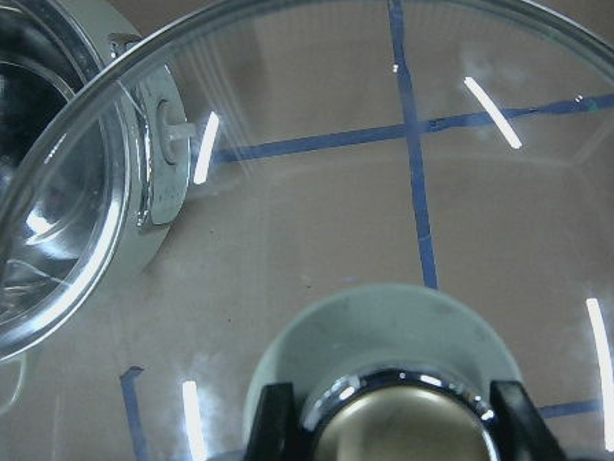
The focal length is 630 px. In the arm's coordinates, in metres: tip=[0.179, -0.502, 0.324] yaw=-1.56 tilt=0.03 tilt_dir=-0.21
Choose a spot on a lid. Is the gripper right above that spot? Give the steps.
Lid: at (385, 135)
Where the gripper would land: (392, 421)
Offset right in the image: about 0.021 m
Offset up in the image: about 0.075 m
Image right, in the arm's axes = (cos(yaw), sin(yaw)) = (cos(-1.56), sin(-1.56)) = (0.011, -1.000)
Image up, in the arm's axes = (-sin(yaw), cos(yaw)) = (1.000, 0.011)
Move = offset right * image right + offset up * image up = 0.021 * (0.011, -1.000) + 0.075 * (1.000, 0.011) = (0.075, -0.020) m
New position = tip + move = (0.179, -0.502) + (0.075, -0.020) = (0.254, -0.522) m
Distance to move = sqrt(0.075^2 + (-0.020)^2) = 0.078 m
Lined up (within 0.02 m)? 0.078 >= 0.02, so no
